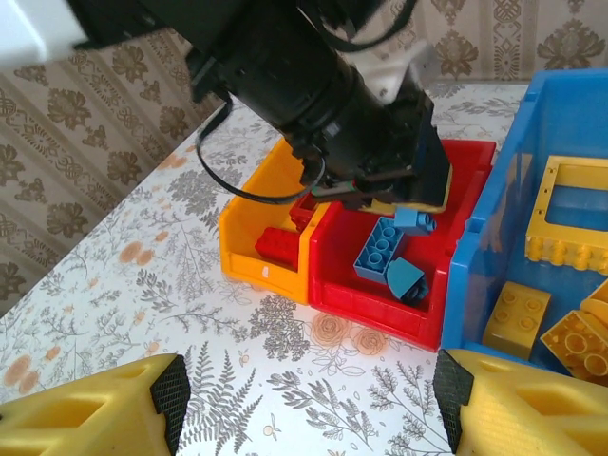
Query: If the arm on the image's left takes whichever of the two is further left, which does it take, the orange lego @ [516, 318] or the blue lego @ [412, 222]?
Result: the blue lego
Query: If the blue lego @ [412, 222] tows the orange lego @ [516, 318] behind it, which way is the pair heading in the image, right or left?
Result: left
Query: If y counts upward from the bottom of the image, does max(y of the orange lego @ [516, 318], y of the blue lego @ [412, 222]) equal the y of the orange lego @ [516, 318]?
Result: no
